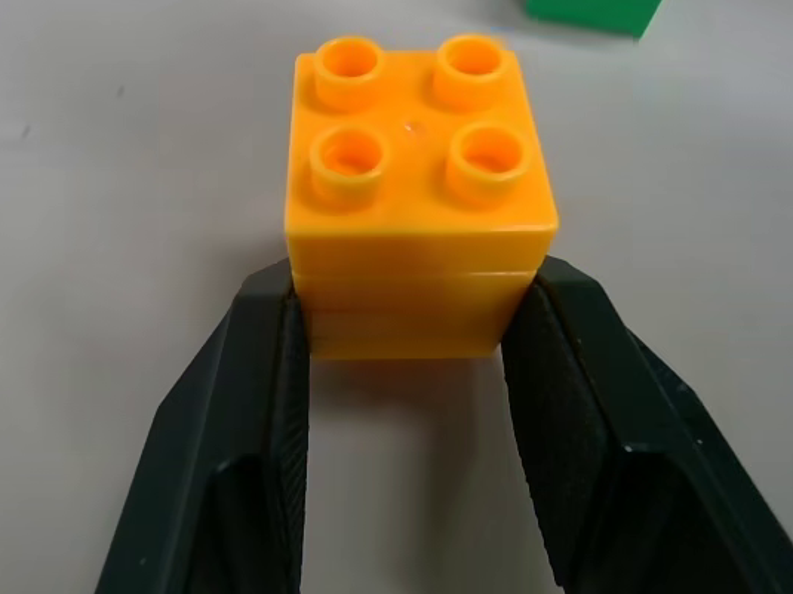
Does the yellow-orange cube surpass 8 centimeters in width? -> no
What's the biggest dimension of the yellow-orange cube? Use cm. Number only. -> 4.8
